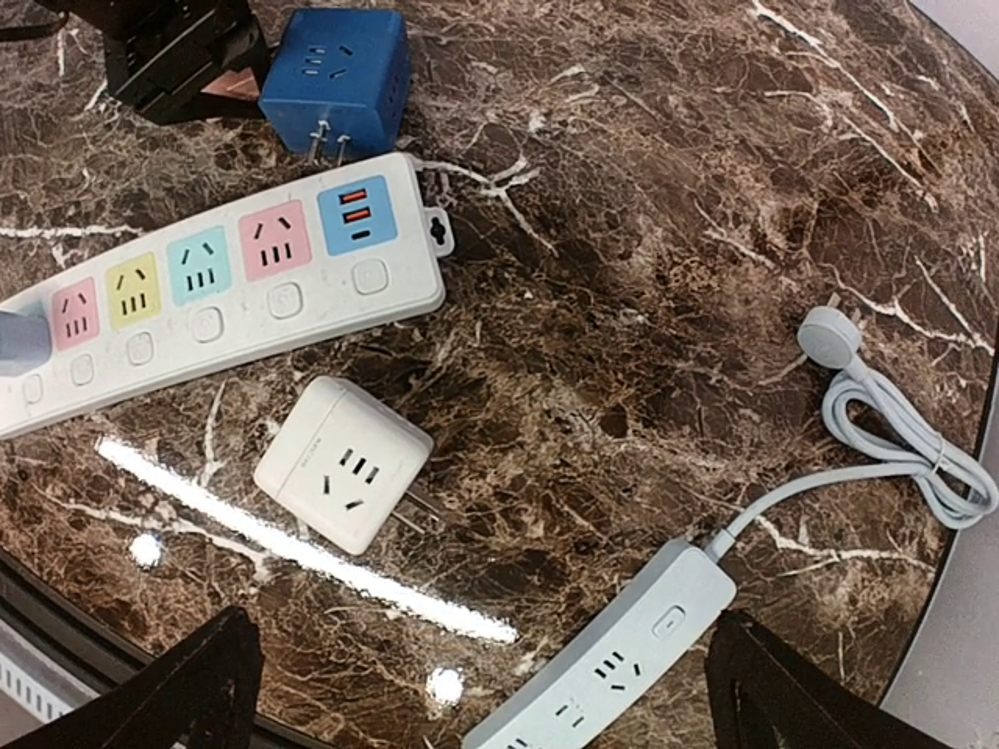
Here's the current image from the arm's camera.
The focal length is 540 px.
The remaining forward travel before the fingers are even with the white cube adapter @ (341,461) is 11.0 centimeters.
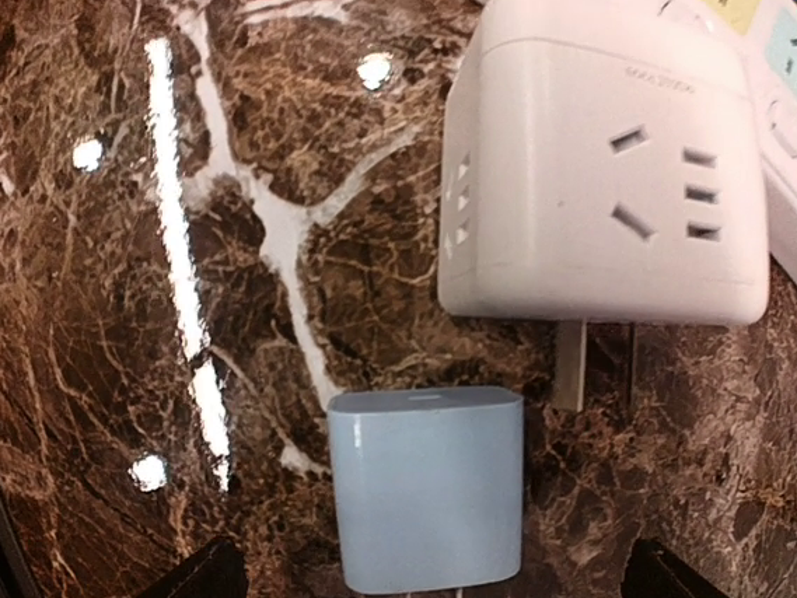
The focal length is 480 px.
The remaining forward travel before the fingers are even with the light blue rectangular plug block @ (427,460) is 1.0 centimeters.
